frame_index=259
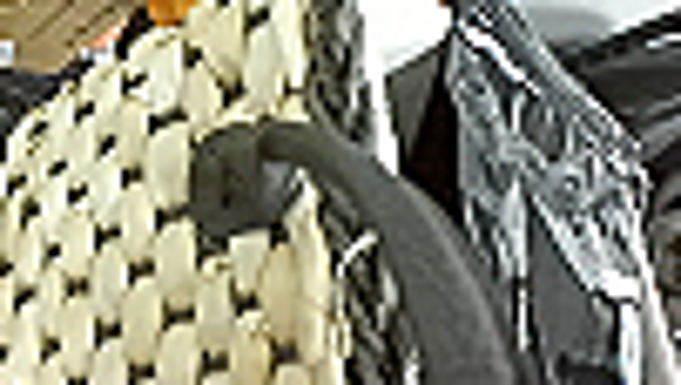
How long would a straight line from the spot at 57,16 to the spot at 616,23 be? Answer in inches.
Around 42.3 inches, point to point.
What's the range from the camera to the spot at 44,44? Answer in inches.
It's about 28.4 inches away.
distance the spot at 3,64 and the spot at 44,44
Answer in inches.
Close to 2.9 inches.
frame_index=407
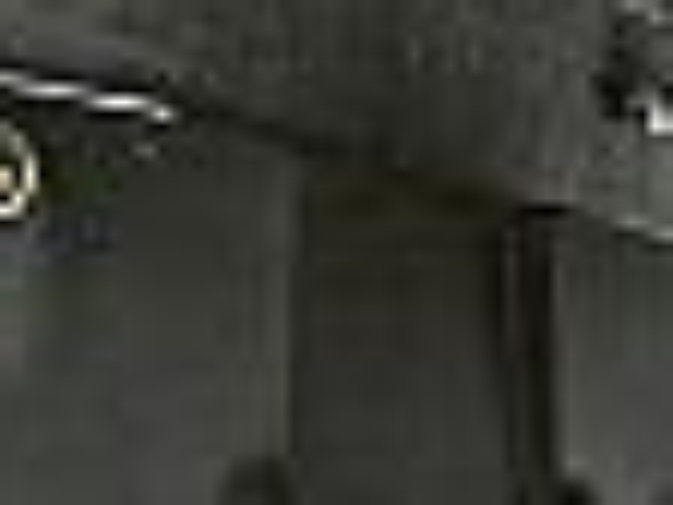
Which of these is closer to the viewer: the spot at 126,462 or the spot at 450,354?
The spot at 126,462, it seems.
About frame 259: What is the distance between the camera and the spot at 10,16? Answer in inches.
The spot at 10,16 sits about 25.5 inches away.
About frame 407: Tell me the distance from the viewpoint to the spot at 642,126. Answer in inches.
Depth: 44.3 inches.
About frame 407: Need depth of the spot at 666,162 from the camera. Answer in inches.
Approximately 45.8 inches.
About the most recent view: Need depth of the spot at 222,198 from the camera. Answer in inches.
Roughly 24.4 inches from the viewpoint.
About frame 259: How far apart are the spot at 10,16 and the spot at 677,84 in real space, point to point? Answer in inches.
They're about 35.9 inches apart.
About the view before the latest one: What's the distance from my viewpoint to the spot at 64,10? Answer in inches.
I'd say 26.1 inches.
